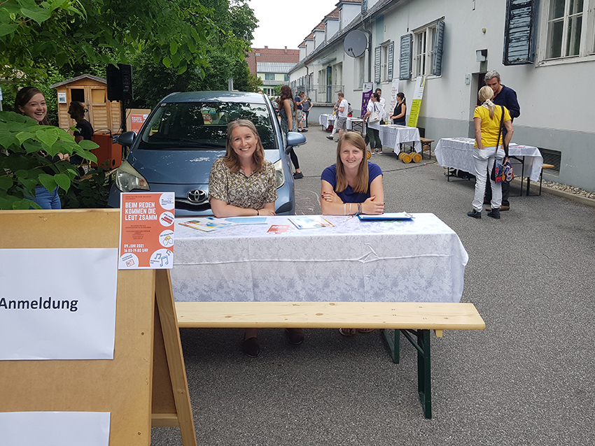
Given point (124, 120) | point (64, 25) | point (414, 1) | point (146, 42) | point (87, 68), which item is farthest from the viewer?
point (87, 68)

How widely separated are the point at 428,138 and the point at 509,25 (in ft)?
20.1

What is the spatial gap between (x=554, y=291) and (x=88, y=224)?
4427 millimetres

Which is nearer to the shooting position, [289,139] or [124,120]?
[289,139]

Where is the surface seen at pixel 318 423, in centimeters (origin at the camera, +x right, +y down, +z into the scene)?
(11, 112, 304)

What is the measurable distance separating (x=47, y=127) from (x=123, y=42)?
11.5ft

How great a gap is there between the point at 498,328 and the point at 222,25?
52.6 ft

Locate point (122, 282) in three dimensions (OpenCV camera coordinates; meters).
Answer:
(-0.65, 0.22, 2.02)

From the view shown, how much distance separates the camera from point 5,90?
7.02 metres

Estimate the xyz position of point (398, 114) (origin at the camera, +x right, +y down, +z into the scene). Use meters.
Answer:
(3.21, -3.46, 17.42)

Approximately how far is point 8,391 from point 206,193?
3.50 meters

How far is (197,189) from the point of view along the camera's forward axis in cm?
538

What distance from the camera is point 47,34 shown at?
3703 mm

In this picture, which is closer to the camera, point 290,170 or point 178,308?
point 178,308

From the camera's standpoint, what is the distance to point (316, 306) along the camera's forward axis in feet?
10.9

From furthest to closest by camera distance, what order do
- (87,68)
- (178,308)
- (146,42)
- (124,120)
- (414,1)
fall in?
(87,68) → (414,1) → (124,120) → (146,42) → (178,308)

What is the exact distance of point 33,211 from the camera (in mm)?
2051

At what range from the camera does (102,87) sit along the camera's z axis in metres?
23.1

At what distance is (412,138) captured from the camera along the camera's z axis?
1509 cm

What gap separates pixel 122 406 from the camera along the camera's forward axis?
1.98m

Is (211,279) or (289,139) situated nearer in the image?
(211,279)

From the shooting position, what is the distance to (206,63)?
6.41 meters

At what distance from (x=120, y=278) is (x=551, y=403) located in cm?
261
